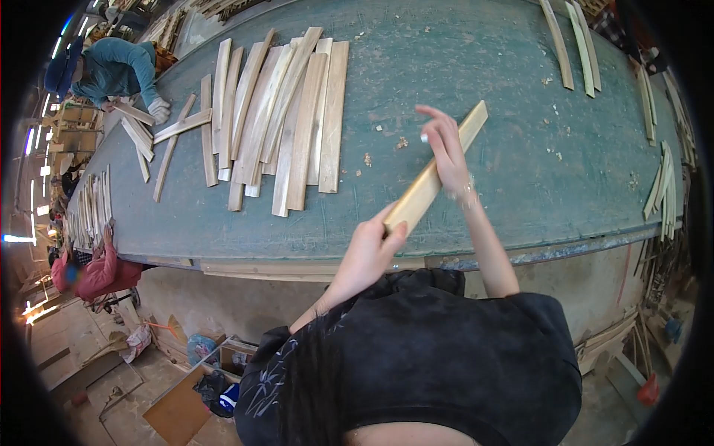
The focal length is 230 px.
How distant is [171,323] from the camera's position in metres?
1.899

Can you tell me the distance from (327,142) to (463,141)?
306mm

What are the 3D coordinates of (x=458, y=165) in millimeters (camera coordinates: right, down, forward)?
(139, -82, 284)

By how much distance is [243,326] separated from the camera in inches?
64.34

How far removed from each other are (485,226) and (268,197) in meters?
0.513

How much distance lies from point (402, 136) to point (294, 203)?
0.303m

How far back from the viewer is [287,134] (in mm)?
526

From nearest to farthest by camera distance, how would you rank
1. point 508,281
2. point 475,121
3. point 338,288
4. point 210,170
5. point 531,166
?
point 338,288 < point 508,281 < point 475,121 < point 531,166 < point 210,170

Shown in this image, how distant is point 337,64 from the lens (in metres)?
0.478

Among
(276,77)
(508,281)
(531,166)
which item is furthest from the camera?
(276,77)

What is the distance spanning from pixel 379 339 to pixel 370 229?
127mm

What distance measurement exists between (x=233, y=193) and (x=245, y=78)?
0.357 meters

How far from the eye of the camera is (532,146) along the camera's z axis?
42.6 cm

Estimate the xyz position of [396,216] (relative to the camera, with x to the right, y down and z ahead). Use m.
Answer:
(0.048, -0.010, 0.276)

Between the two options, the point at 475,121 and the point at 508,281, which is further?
the point at 475,121

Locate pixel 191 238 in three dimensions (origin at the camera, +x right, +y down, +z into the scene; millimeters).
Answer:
(-576, 48, 644)

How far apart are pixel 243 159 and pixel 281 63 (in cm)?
29.1

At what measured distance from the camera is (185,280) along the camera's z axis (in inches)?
63.89

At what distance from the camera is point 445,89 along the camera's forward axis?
0.453 m

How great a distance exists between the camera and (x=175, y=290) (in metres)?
1.720

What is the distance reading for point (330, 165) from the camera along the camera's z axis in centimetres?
52.2

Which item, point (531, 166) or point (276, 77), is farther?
point (276, 77)
